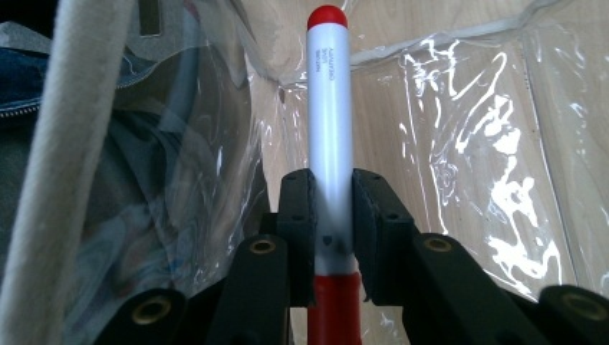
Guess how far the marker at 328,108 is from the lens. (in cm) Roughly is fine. Close to 12 centimetres.
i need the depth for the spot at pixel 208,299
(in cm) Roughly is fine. Roughly 7 centimetres.
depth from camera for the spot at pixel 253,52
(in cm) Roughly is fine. That's 26 centimetres.
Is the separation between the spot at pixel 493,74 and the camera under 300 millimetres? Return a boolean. True
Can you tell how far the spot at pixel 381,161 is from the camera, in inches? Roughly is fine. Close to 10 inches.
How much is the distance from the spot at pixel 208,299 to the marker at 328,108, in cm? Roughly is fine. approx 8 centimetres
